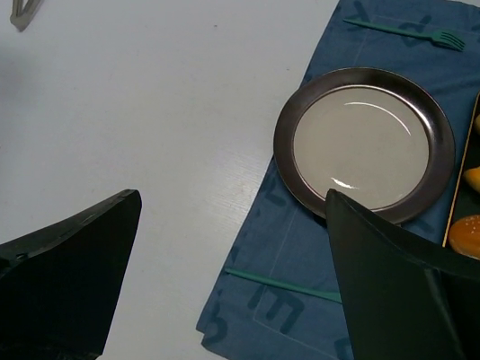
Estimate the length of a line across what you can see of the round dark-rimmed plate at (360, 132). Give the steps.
Real size ≈ 22.3 cm
Opposite edges: (274, 136), (454, 151)
Apparent size = sqrt((454 - 274)^2 + (151 - 136)^2) = 181 px
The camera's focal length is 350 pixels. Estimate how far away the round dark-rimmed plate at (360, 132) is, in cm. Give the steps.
Distance = focal length * real size / apparent size = 350 * 22.3 / 181 = 43.1 cm
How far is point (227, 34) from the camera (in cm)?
58.1
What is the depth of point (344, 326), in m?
0.401
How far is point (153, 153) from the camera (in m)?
0.523
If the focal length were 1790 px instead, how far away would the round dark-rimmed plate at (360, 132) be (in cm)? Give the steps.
Distance = focal length * real size / apparent size = 1790 * 22.3 / 181 = 220.5 cm
